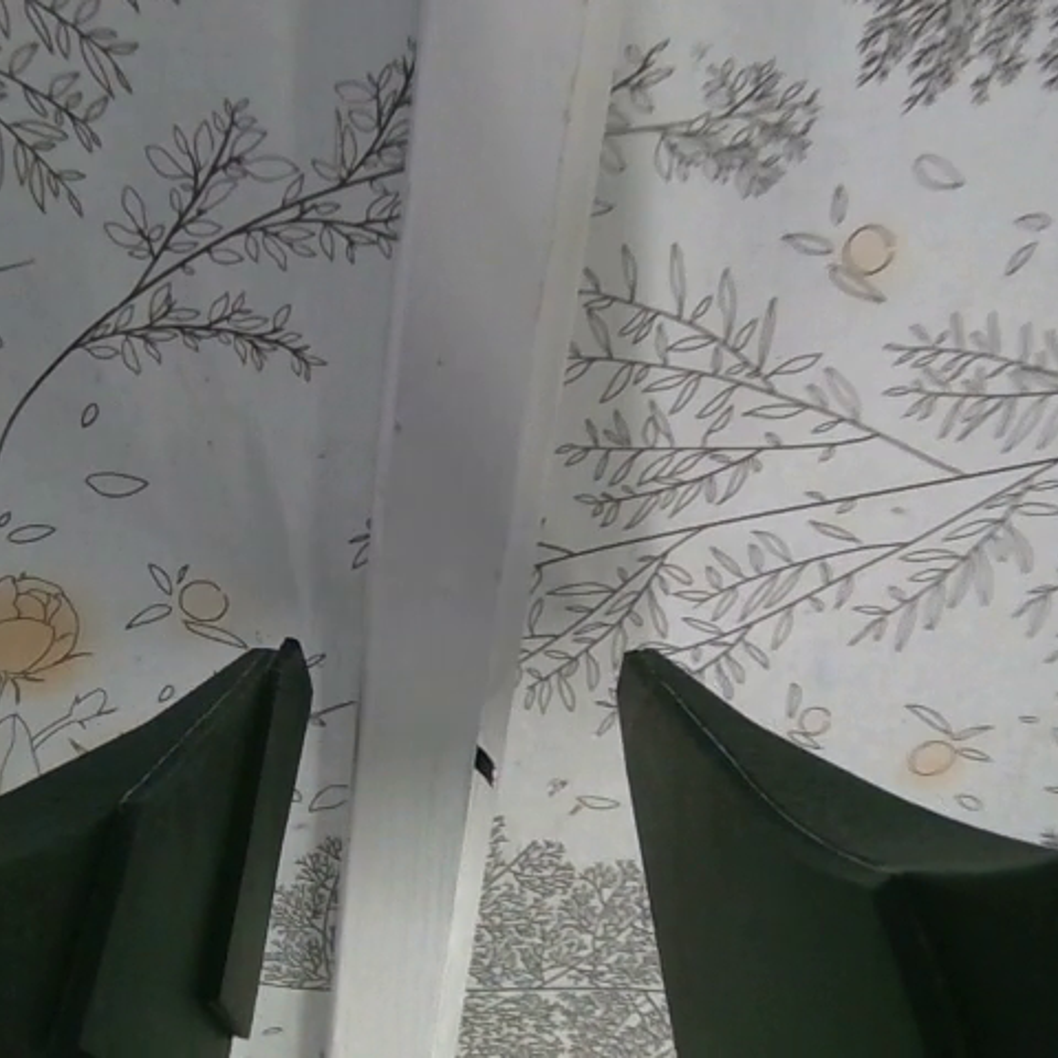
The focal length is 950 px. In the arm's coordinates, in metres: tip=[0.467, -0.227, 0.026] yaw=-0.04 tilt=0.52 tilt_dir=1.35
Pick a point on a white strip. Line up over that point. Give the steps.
White strip: pixel (516, 54)
Going straight down, the gripper lands at: (455, 642)
Offset right in the picture ≈ 0.009 m
Offset up in the picture ≈ 0.086 m
Picture right, in the arm's axes = (cos(yaw), sin(yaw)) = (cos(-0.04), sin(-0.04)) = (0.999, -0.040)
Picture up, in the arm's axes = (-sin(yaw), cos(yaw)) = (0.040, 0.999)
Move = offset right * picture right + offset up * picture up = 0.009 * (0.999, -0.040) + 0.086 * (0.040, 0.999) = (0.012, 0.086) m
Target = tip + move = (0.467, -0.227) + (0.012, 0.086) = (0.479, -0.141) m
Distance to move = sqrt(0.012^2 + 0.086^2) = 0.087 m
Lined up already (within 0.02 m)? 0.087 >= 0.02, so no
